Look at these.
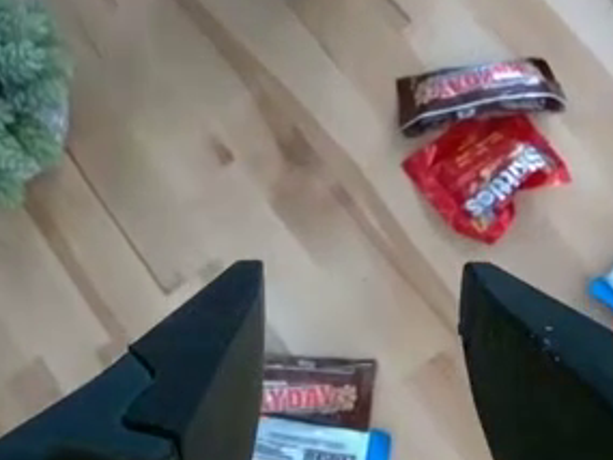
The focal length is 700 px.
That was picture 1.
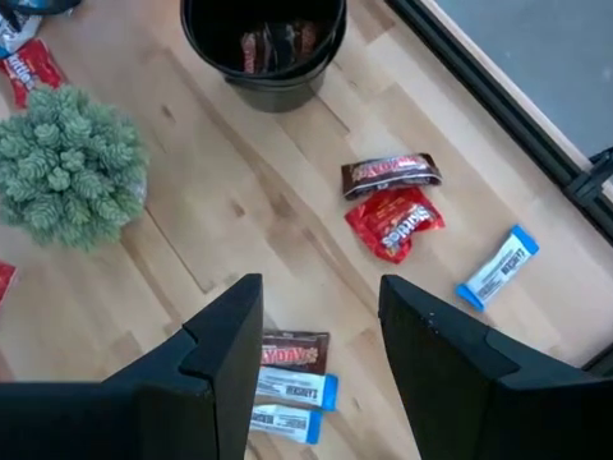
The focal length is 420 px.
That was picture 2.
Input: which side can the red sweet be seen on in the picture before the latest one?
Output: Right
